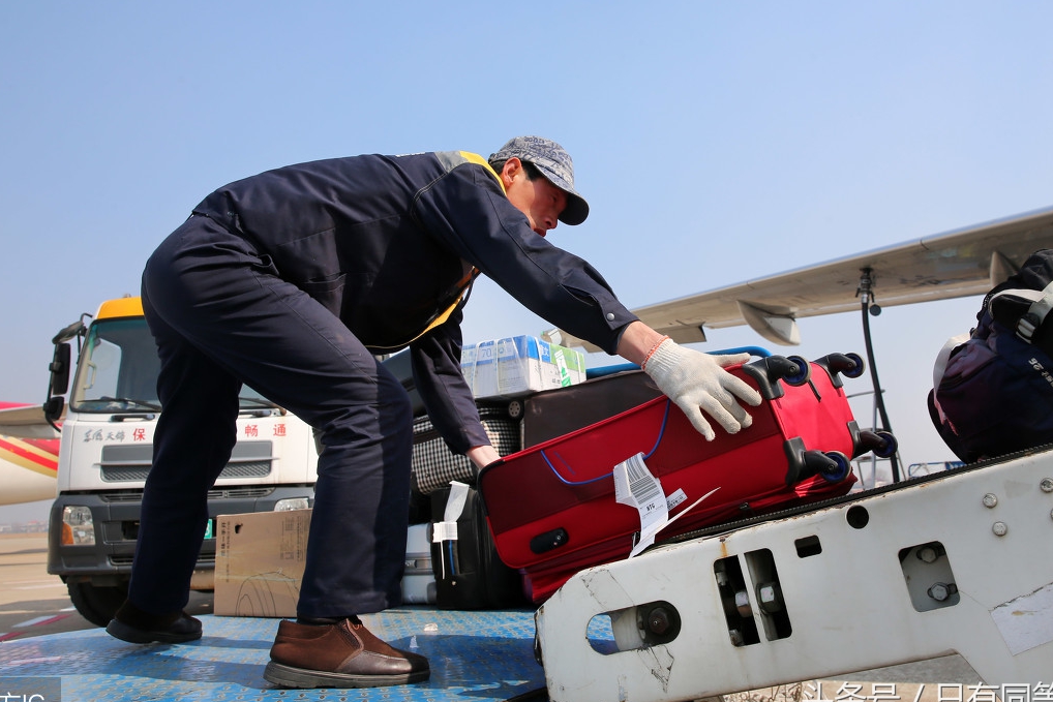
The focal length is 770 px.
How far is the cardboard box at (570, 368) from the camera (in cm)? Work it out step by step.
Edges: (563, 346), (563, 386)
Real size ≈ 26.0 cm
Size in the image = 386 - 346 = 40 px
Depth = focal length × real size / size in the image = 770 × 26.0 / 40 = 500.5 cm
